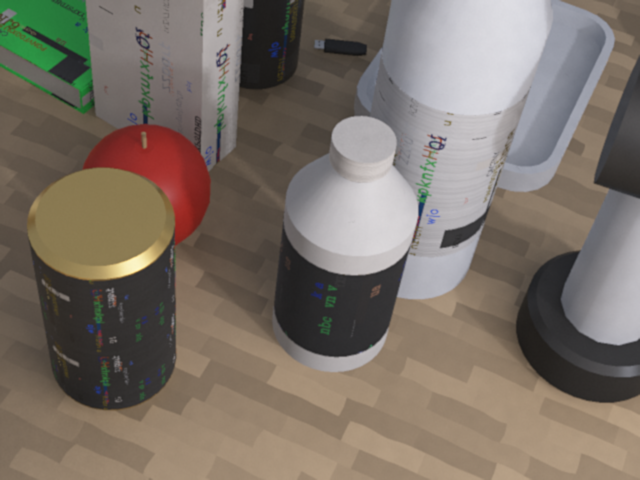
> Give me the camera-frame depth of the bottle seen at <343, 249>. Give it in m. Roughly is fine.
Around 0.50 meters.
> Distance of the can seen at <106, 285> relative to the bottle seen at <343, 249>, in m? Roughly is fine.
Around 0.11 meters.
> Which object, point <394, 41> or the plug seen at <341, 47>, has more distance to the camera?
The plug seen at <341, 47>.
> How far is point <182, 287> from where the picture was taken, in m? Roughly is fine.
Around 0.61 meters.
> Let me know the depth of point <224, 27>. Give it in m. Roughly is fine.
Around 0.59 meters.
